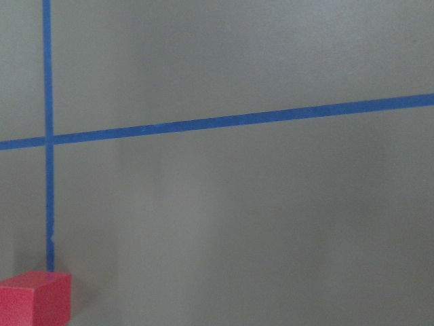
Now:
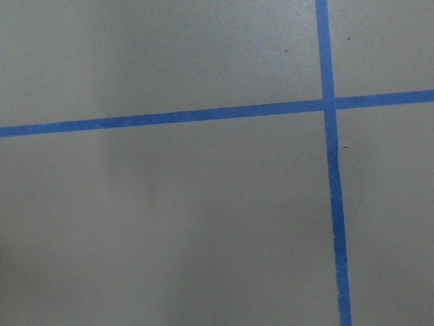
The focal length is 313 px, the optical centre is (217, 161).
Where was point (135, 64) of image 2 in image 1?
[244, 62]
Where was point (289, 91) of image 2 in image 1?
[414, 83]
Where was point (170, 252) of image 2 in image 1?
[288, 251]
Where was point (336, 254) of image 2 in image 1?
out of view
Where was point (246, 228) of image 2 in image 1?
[369, 227]
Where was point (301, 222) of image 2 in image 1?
[430, 220]
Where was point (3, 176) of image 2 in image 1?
[115, 176]
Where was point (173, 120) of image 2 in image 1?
[287, 117]
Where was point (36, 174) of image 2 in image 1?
[147, 174]
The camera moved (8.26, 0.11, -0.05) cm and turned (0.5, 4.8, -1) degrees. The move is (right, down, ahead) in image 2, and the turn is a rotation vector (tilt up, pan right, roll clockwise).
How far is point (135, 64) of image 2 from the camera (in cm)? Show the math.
In image 1: (244, 62)
Lens distortion: small
Without the rotation = (244, 62) rotated by (-0.5, -4.8, 1) degrees = (219, 66)
Disparity in x = 219 - 135 = 84 px
Pixels from centre = 219 - 217 = 2 px
Depth = (focal length * move right - pixels from centre * move ahead) / disparity = (313 * 8.26 - 2 * (-0.05)) / 84 = (2585.38 - (-0.1)) / 84 = 2585.48 / 84 = 30.8 cm
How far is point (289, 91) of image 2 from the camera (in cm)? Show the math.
In image 1: (414, 83)
Lens distortion: small
Without the rotation = (414, 83) rotated by (-0.5, -4.8, 1) degrees = (380, 93)
Disparity in x = 380 - 289 = 91 px
Pixels from centre = 380 - 217 = 163 px
Depth = (focal length * move right - pixels from centre * move ahead) / disparity = (313 * 8.26 - 163 * (-0.05)) / 91 = (2585.38 - (-8.15)) / 91 = 2593.53 / 91 = 28.5 cm
